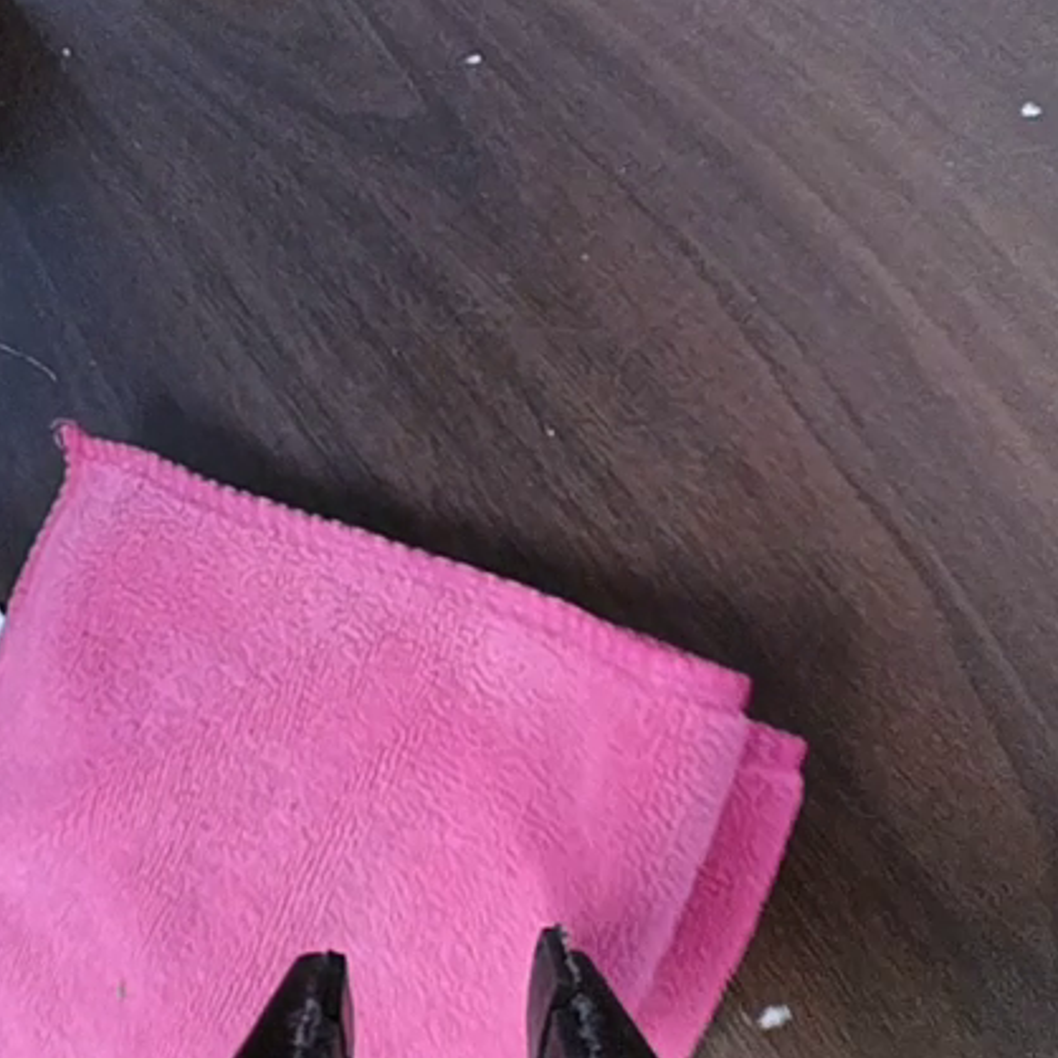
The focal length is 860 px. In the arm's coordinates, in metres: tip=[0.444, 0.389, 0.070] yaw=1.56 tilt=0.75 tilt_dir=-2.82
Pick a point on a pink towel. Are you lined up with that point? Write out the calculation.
Pink towel: at (267, 732)
Where the gripper would land if lowered vertically: (502, 942)
Offset right in the picture: about -0.040 m
Offset up in the picture: about 0.035 m
Picture right, in the arm's axes = (cos(yaw), sin(yaw)) = (cos(1.56), sin(1.56)) = (0.011, 1.000)
Picture up, in the arm's axes = (-sin(yaw), cos(yaw)) = (-1.000, 0.011)
Move = offset right * picture right + offset up * picture up = -0.040 * (0.011, 1.000) + 0.035 * (-1.000, 0.011) = (-0.035, -0.040) m
Target = tip + move = (0.444, 0.389) + (-0.035, -0.040) = (0.409, 0.349) m
Distance to move = sqrt((-0.035)^2 + (-0.040)^2) = 0.053 m
Lined up (within 0.02 m)? 0.053 >= 0.02, so no
